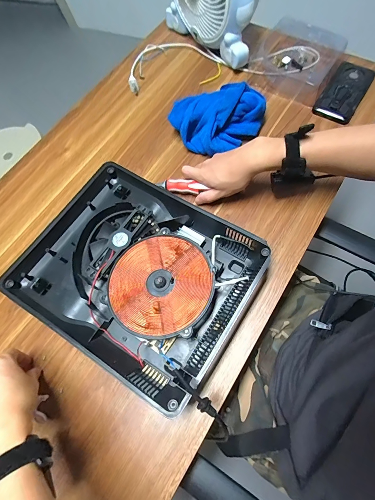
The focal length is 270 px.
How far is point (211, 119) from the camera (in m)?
0.504
